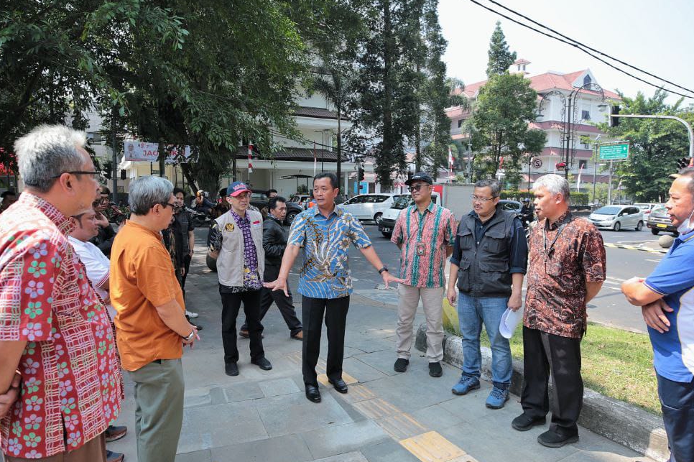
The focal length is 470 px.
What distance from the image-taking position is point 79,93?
7376 millimetres

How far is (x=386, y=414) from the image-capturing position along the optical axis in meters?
3.73

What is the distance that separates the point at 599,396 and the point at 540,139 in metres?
31.2

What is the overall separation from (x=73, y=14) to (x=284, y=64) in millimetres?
4654

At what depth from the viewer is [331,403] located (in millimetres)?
3930

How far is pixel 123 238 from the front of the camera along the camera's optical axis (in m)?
2.51

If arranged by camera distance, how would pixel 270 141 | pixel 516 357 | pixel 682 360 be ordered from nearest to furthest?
pixel 682 360 < pixel 516 357 < pixel 270 141

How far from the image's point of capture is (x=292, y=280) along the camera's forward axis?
10.0 metres

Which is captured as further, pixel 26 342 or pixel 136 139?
pixel 136 139

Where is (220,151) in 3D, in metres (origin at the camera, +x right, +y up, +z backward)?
(-4.04, 2.53, -15.06)

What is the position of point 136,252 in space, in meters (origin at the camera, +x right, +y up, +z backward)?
(-1.10, -0.11, -2.41)

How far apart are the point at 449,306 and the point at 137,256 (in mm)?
4167

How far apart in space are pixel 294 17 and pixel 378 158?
16270mm

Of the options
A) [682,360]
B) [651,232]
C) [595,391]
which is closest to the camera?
[682,360]

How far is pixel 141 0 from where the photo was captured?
226 inches

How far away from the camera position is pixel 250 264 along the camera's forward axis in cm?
479

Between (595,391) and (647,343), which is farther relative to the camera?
(647,343)

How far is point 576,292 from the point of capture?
330 cm

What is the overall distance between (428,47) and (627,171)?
68.7 feet

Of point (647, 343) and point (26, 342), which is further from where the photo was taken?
point (647, 343)

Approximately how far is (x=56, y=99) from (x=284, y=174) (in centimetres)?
2636

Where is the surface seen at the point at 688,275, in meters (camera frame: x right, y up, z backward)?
(1.65, -0.22, -2.29)

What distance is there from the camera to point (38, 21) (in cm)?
624
